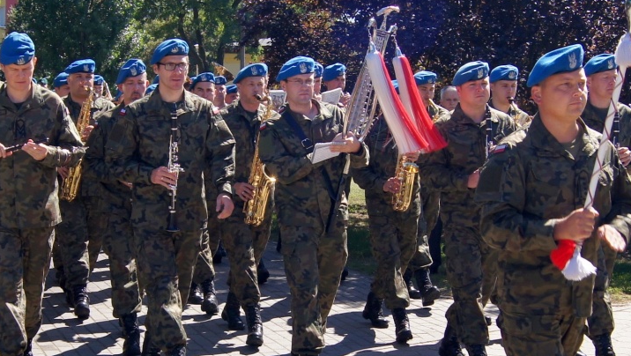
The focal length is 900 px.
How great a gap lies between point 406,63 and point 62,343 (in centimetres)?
385

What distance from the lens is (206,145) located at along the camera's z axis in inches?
268

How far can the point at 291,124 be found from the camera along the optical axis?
665 cm

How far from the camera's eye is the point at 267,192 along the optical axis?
815 cm

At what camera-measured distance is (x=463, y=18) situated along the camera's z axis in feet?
43.1

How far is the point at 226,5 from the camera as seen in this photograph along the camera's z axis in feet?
123

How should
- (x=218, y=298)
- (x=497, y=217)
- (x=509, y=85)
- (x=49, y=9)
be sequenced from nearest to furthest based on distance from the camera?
(x=497, y=217) → (x=509, y=85) → (x=218, y=298) → (x=49, y=9)

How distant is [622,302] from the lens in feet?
31.1

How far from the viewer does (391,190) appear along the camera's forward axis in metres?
7.82

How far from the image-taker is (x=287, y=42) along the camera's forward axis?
14854 mm

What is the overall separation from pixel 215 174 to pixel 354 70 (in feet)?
25.7

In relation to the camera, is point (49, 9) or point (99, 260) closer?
point (99, 260)

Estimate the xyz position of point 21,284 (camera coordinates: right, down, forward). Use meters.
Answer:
(-2.09, 0.75, 6.37)

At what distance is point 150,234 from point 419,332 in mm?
2992

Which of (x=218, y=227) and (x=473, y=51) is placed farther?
(x=473, y=51)

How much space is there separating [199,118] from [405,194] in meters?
2.19

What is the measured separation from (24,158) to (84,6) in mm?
20862

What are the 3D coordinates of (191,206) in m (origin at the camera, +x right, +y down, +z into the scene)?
(-0.92, 0.21, 6.68)

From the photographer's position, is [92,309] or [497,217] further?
[92,309]

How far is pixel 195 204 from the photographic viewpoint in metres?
6.70

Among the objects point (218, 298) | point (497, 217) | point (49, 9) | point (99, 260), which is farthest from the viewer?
point (49, 9)

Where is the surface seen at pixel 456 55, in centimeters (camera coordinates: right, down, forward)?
(205, -178, 1309)

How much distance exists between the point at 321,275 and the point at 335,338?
1510mm
